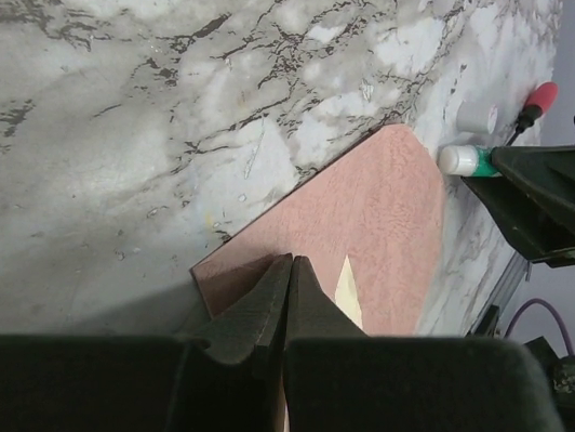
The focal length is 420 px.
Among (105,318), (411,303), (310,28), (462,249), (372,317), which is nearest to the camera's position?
(105,318)

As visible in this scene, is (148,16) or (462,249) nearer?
(148,16)

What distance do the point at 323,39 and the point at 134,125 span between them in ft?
0.258

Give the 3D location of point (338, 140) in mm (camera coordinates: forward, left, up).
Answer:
(168, -21, 30)

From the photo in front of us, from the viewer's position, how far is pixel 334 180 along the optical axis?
6.65 inches

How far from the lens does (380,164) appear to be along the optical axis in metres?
0.197

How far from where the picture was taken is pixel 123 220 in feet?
0.336

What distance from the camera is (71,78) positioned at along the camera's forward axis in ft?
0.284

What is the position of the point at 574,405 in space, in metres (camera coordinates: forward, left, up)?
(0.366, -0.259, -0.171)

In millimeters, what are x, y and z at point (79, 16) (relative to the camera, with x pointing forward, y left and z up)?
(85, 41, 39)

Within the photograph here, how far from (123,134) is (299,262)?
65 mm

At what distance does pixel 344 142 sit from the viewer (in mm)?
171

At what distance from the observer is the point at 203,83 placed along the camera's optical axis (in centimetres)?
11.2

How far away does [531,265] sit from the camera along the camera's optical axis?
0.676 metres

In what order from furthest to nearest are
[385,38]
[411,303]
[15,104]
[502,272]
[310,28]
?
[502,272], [411,303], [385,38], [310,28], [15,104]

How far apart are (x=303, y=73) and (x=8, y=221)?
0.316 feet

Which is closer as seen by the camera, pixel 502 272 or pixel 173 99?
pixel 173 99

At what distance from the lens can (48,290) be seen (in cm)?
9.2

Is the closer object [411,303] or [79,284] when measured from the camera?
[79,284]

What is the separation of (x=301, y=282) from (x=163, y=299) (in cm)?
3.8

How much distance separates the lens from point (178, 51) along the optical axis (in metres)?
0.104

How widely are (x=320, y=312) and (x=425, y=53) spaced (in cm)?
17.4

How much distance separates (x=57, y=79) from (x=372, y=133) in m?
0.133
